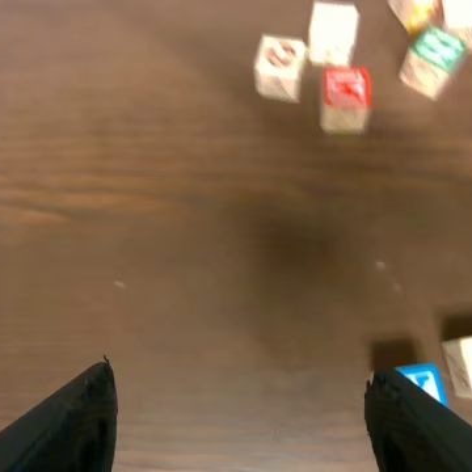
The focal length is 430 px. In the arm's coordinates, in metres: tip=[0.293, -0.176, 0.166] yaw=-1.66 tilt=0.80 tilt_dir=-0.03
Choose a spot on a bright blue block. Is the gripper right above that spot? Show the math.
Bright blue block: at (424, 369)
Spot straight below the gripper: (256, 388)
Error right in the image ≈ 0.090 m
Error up in the image ≈ 0.010 m
Image right, in the arm's axes = (cos(yaw), sin(yaw)) = (cos(-1.66), sin(-1.66)) = (-0.089, -0.996)
Image up, in the arm's axes = (-sin(yaw), cos(yaw)) = (0.996, -0.089)
Move = error right × image right + error up × image up = 0.090 × (-0.089, -0.996) + 0.010 × (0.996, -0.089) = (0.002, -0.091) m
New position = tip + move = (0.293, -0.176) + (0.002, -0.091) = (0.295, -0.267) m
Length of the move = √(0.002² + (-0.091)²) = 0.091 m
Lined up (within 0.02 m)? 0.091 ≥ 0.02, so no
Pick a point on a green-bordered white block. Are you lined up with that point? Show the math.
Green-bordered white block: at (435, 57)
Spot straight below the gripper: (256, 388)
Error right in the image ≈ 0.124 m
Error up in the image ≈ 0.215 m
Image right, in the arm's axes = (cos(yaw), sin(yaw)) = (cos(-1.66), sin(-1.66)) = (-0.089, -0.996)
Image up, in the arm's axes = (-sin(yaw), cos(yaw)) = (0.996, -0.089)
Move = error right × image right + error up × image up = 0.124 × (-0.089, -0.996) + 0.215 × (0.996, -0.089) = (0.203, -0.143) m
New position = tip + move = (0.293, -0.176) + (0.203, -0.143) = (0.496, -0.319) m
Length of the move = √(0.203² + (-0.143)²) = 0.248 m
Lined up (within 0.02 m)? 0.248 ≥ 0.02, so no
